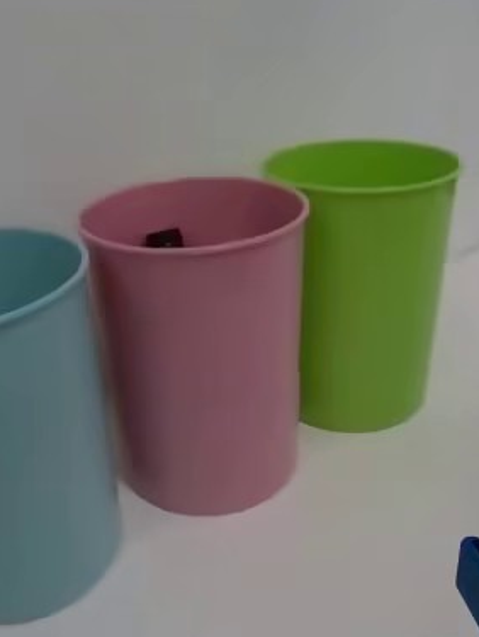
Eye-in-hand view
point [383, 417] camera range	60.0 centimetres.
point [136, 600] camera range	44.5 centimetres.
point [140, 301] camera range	43.1 centimetres.
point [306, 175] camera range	63.9 centimetres.
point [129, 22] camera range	55.9 centimetres.
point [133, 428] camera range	50.0 centimetres.
